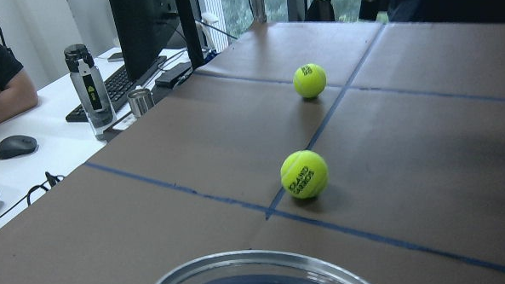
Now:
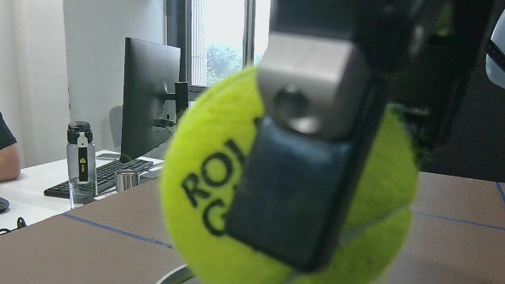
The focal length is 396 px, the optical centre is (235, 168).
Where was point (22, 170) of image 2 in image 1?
[39, 93]
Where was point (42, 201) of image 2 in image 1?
[66, 130]
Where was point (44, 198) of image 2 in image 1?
[68, 125]
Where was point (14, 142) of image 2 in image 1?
[21, 67]
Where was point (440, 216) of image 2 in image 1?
[487, 96]
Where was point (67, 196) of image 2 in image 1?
[89, 120]
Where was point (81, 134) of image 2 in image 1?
[80, 61]
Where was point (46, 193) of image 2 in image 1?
[68, 119]
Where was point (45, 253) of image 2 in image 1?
[77, 220]
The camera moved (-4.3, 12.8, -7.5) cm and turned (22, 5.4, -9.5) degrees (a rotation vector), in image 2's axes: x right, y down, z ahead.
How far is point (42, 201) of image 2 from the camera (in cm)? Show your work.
Match in image 1: (66, 130)
Lens distortion: small
Without the rotation = (66, 130) rotated by (-22, -5.4, 9.5) degrees = (11, 253)
Shift in y = 253 − 201 = 52 px
Pixels from centre = 253 − 168 = 85 px
Depth = (focal length × move down − pixels from centre × move ahead) / shift = (396 × 12.8 − 85 × (-7.5)) / 52 = (5068.8 − (-637.5)) / 52 = 5706.3 / 52 = 109.7 cm
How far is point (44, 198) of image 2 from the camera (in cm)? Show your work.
Match in image 1: (68, 125)
Lens distortion: small
Without the rotation = (68, 125) rotated by (-22, -5.4, 9.5) degrees = (15, 248)
Shift in y = 248 − 198 = 50 px
Pixels from centre = 248 − 168 = 80 px
Depth = (focal length × move down − pixels from centre × move ahead) / shift = (396 × 12.8 − 80 × (-7.5)) / 50 = (5068.8 − (-600)) / 50 = 5668.8 / 50 = 113.4 cm
